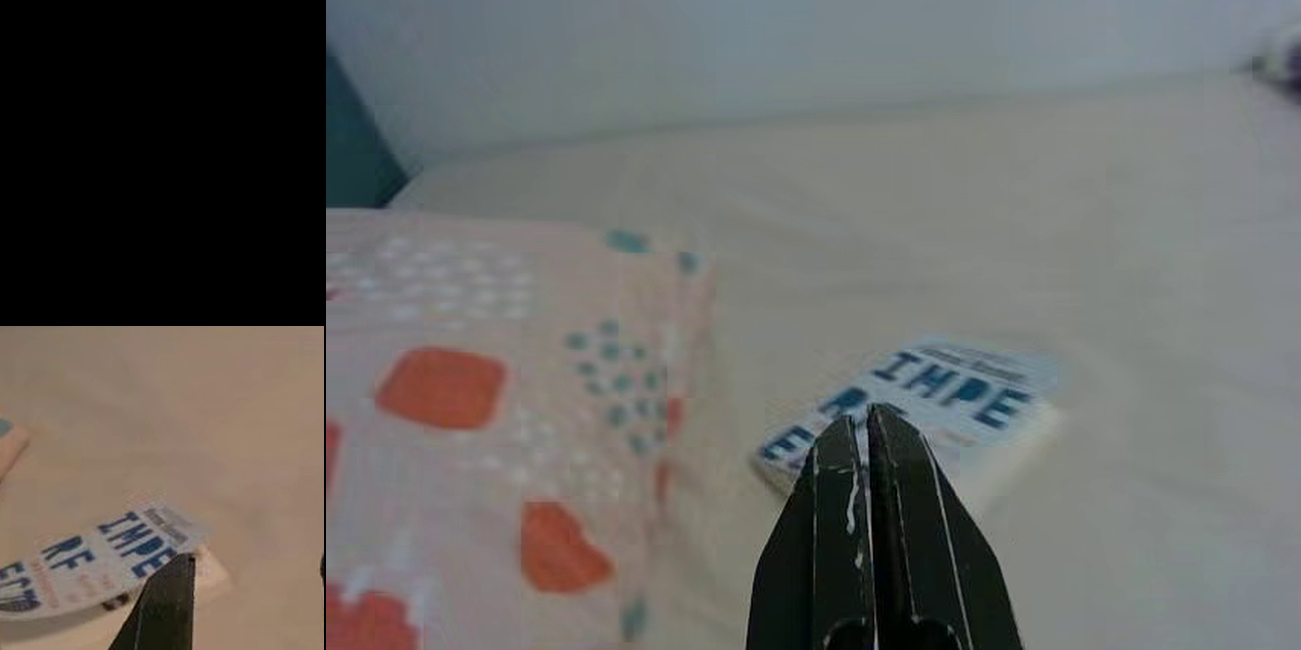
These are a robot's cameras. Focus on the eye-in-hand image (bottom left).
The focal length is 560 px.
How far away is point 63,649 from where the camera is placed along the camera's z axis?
45.8cm

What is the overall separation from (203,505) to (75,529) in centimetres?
13.2

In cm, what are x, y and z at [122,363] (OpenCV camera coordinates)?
(-5.5, -18.1, 82.2)

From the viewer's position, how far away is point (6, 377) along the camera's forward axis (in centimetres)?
84.4

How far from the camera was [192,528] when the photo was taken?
0.52m

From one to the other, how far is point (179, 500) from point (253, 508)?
0.257ft

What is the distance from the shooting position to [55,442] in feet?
2.32

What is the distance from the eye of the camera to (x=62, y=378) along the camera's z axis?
81.9cm

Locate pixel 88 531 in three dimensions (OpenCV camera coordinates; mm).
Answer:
(-73, 44, 567)

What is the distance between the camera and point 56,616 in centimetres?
48.6

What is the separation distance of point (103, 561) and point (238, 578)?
0.401 feet

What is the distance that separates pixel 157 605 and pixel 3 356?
0.86m

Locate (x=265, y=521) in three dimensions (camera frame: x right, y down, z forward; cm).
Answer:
(10.1, 3.3, 53.4)

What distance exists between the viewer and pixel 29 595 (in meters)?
0.48

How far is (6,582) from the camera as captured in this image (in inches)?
20.42

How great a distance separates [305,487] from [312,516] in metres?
0.04

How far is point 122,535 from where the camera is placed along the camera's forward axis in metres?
0.54
